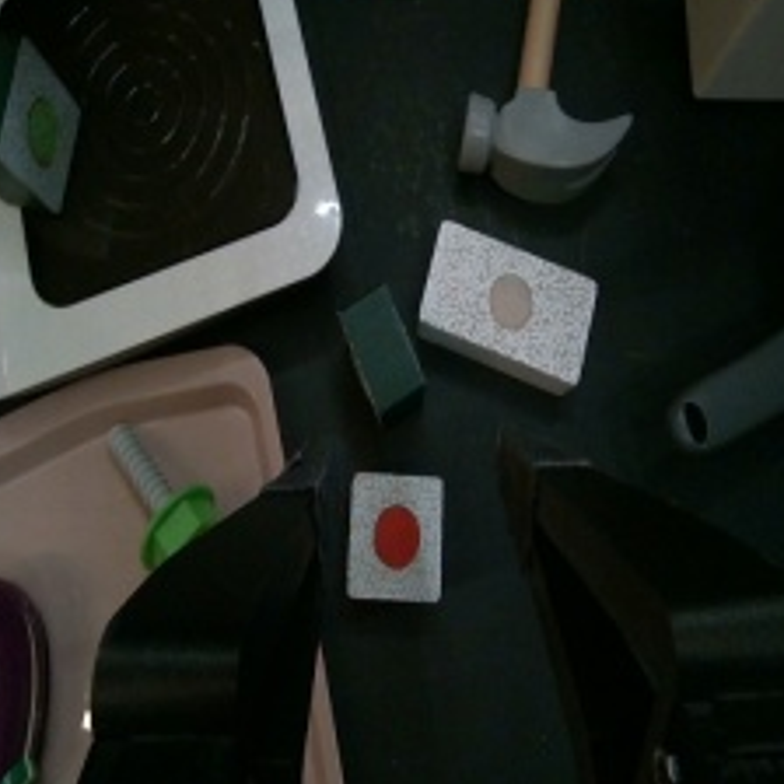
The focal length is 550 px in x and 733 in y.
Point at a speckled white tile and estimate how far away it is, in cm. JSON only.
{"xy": [523, 316], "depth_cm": 21.6}
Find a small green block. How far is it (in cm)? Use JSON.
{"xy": [383, 355], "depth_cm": 20.3}
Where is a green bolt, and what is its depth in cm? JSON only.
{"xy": [176, 519], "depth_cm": 19.5}
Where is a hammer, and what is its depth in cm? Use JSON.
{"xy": [540, 155], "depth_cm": 22.2}
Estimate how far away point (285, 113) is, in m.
0.22
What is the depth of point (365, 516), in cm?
20.5
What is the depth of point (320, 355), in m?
0.23
